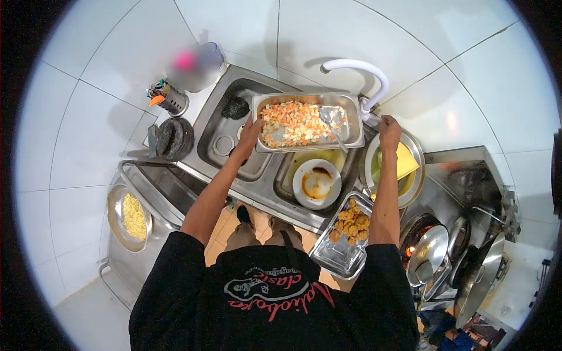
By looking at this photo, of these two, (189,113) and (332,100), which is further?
(189,113)

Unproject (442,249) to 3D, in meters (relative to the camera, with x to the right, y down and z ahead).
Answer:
(0.804, 0.397, 0.642)

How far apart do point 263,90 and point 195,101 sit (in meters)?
0.34

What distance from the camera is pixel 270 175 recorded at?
2.340ft

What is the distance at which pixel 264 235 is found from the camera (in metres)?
1.38

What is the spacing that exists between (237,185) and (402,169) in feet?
2.13

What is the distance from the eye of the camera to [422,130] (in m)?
0.56

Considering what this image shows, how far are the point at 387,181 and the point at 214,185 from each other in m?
0.40

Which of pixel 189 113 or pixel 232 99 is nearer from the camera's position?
pixel 189 113

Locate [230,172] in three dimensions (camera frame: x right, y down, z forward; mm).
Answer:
(-147, -6, 416)

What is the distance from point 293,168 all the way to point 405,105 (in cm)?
55.7

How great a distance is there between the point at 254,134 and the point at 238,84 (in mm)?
506

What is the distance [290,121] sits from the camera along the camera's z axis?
0.53 m

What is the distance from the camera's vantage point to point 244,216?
54.22 inches

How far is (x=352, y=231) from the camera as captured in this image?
686mm

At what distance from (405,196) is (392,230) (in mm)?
341

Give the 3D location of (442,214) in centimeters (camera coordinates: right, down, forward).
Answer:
(85.2, 22.2, 73.2)

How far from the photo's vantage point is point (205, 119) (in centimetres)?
68.0

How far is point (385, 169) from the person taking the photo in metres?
0.41

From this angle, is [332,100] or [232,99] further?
[232,99]

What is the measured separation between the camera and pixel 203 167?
0.68 meters
